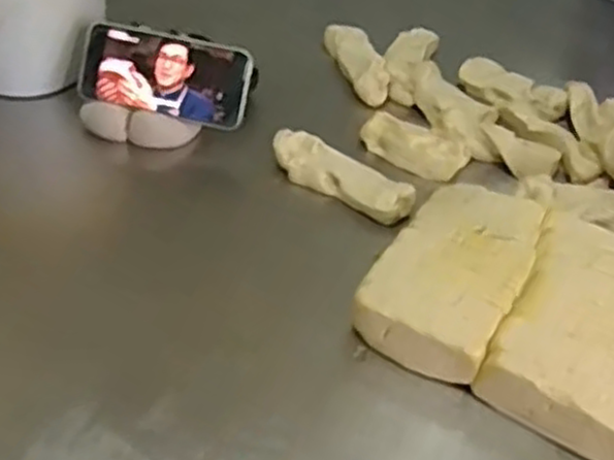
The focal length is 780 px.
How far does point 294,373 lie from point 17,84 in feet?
1.343

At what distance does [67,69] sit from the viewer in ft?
2.516

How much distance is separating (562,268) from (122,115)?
41.4 centimetres

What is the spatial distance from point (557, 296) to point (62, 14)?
19.71 inches

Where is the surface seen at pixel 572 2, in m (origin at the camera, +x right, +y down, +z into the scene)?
(0.415, -0.356, 1.177)

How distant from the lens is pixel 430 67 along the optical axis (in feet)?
2.695

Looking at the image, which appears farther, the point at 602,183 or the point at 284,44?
the point at 284,44

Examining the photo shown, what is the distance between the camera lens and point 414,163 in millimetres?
736

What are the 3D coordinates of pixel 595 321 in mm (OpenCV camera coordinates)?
(204, 64, 538)

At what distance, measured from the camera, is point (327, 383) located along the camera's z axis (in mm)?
540

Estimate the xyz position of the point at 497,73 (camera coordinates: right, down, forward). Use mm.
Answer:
(213, -174, 849)

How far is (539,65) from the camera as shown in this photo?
1.099 metres

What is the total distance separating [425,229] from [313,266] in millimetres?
96

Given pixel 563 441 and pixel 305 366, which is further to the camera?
pixel 305 366

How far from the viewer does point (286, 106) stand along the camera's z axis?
804 millimetres

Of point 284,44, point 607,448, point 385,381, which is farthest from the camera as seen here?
point 284,44

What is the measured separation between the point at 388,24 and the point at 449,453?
2.267 feet

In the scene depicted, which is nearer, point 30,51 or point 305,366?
point 305,366

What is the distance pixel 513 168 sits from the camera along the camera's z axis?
0.741m

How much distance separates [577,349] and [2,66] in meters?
0.555

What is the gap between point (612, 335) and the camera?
0.529m

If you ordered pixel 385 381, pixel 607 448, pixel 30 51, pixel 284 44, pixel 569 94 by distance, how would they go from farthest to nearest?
pixel 284 44, pixel 569 94, pixel 30 51, pixel 385 381, pixel 607 448

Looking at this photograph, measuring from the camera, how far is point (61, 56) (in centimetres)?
75.2
